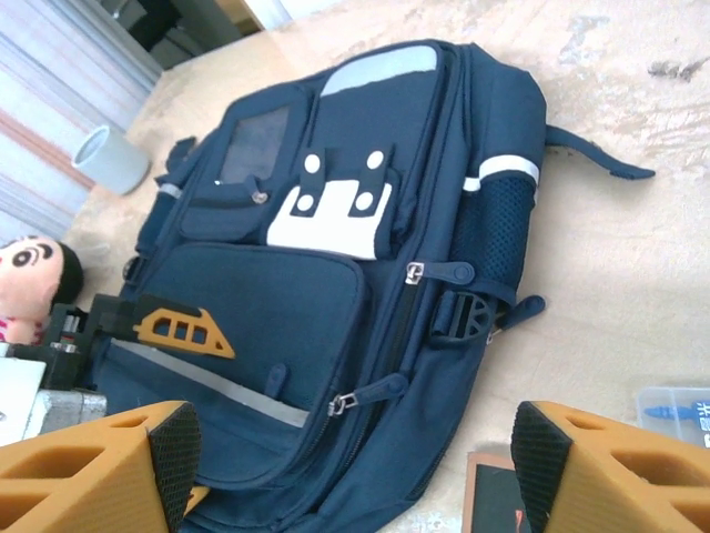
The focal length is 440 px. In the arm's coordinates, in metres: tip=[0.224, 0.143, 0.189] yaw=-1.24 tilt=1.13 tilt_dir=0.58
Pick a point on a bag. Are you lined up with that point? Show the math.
Bag: at (344, 224)
Where the gripper would land, going straight down: (516, 499)
Offset right in the image ≈ -0.076 m
Offset up in the image ≈ 0.173 m
Image right, in the arm's axes = (cos(yaw), sin(yaw)) = (cos(-1.24), sin(-1.24)) = (0.325, -0.946)
Image up, in the arm's axes = (-sin(yaw), cos(yaw)) = (0.946, 0.325)
Move = offset right · image right + offset up · image up = -0.076 · (0.325, -0.946) + 0.173 · (0.946, 0.325) = (0.139, 0.128) m
Goal = tip + move = (0.224, 0.143) + (0.139, 0.128) = (0.363, 0.271) m
Distance to move = √(0.139² + 0.128²) = 0.189 m
Lined up (within 0.02 m)? 0.189 ≥ 0.02, so no
